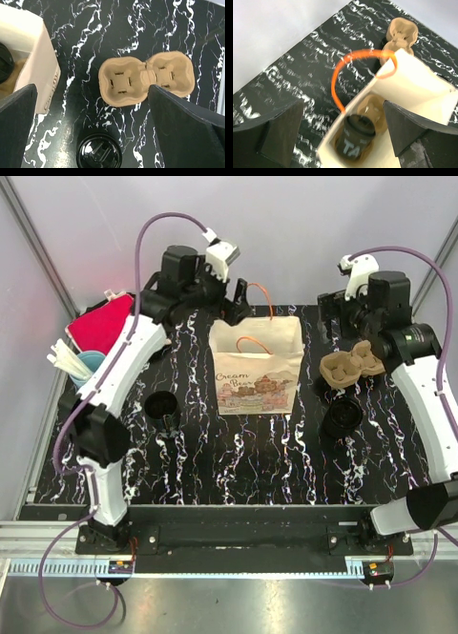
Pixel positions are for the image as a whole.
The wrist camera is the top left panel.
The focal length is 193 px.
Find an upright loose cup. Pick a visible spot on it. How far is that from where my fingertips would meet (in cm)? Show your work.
Where the fingertips would meet: pixel (91, 88), depth ≈ 14.9 cm
Upright loose cup: pixel (98, 156), depth ≈ 38.3 cm
Forward = object depth - fingertip depth = 38.3 - 14.9 = 23.4 cm
Right of the fingertips ≈ 1.1 cm
Down from the fingertips ≈ 16.6 cm
Total distance = √(forward² + right² + down²) = √(23.4² + 1.1² + 16.6²) = 28.7 cm
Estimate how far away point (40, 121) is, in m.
0.449
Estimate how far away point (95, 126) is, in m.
0.458
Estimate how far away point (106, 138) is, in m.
0.375
